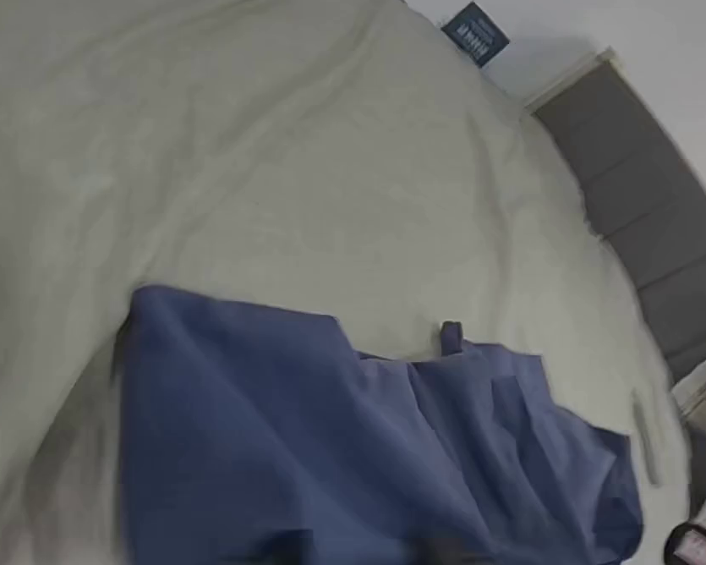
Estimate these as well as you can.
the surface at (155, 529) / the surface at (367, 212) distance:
25.1 cm
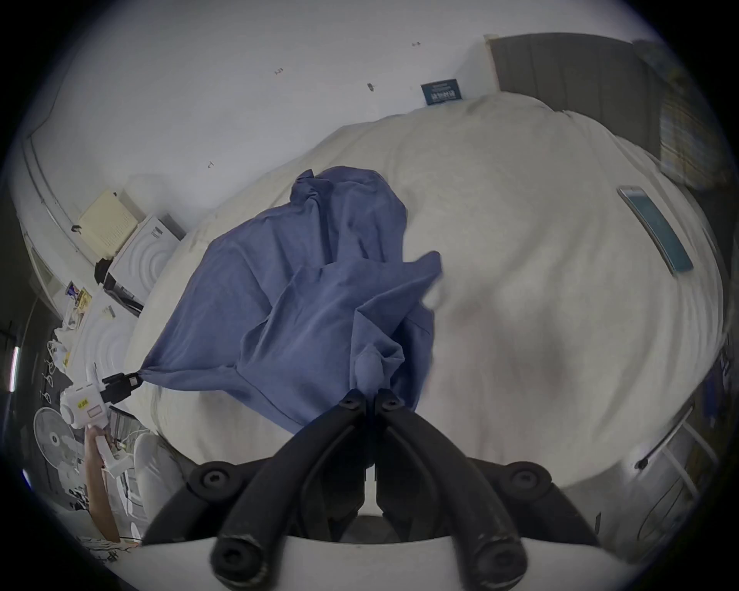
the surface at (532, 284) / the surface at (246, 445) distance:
34.9 cm
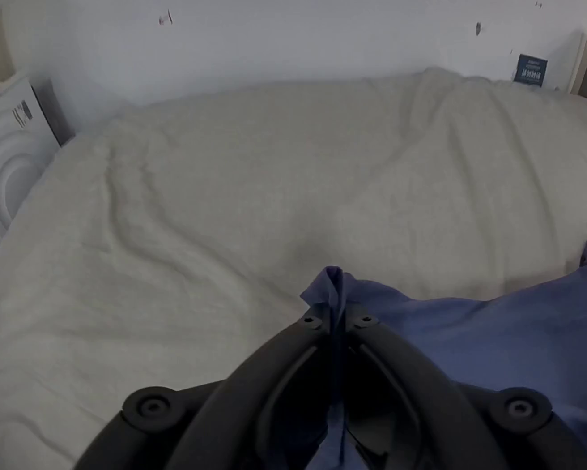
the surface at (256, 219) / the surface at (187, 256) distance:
10.1 cm
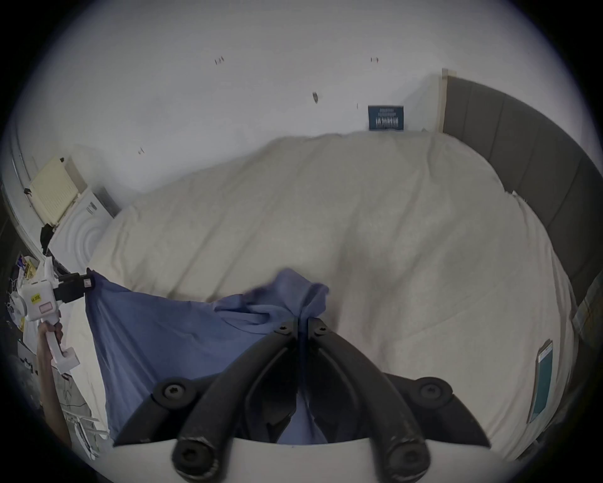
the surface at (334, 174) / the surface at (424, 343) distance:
38.7 cm
